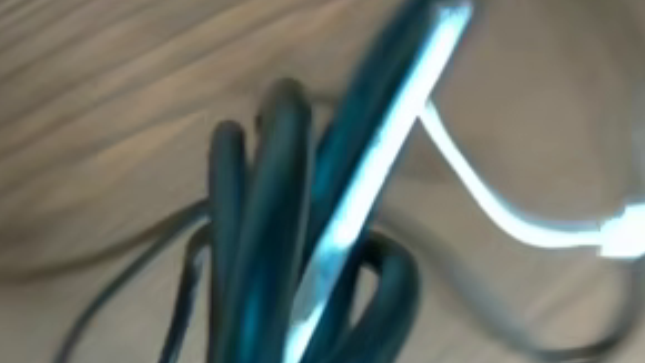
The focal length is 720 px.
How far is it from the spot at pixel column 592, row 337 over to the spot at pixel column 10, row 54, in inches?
Around 11.4 inches, point to point.
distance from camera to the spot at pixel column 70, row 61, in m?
Looks like 0.301 metres.
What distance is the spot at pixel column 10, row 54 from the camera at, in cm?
Somewhere near 29.4 centimetres.
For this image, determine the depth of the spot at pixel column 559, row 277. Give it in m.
About 0.347 metres from the camera.
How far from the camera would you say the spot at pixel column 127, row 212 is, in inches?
Roughly 11.5 inches from the viewpoint.
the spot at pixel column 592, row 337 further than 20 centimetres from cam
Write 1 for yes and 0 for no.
1
